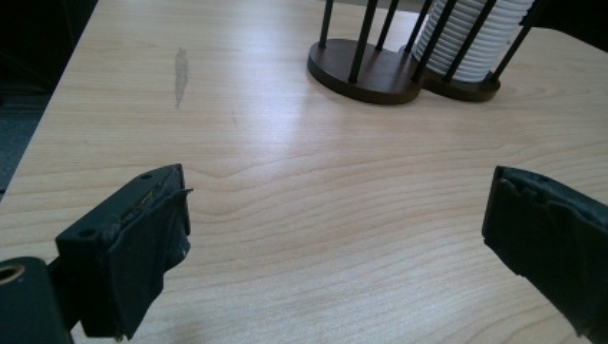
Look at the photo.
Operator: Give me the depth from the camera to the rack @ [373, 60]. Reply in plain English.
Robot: It's 29.4 cm away.
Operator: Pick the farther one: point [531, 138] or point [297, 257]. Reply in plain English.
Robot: Point [531, 138] is further.
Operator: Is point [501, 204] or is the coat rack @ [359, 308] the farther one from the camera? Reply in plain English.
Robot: I don't see the coat rack anywhere in the frame.
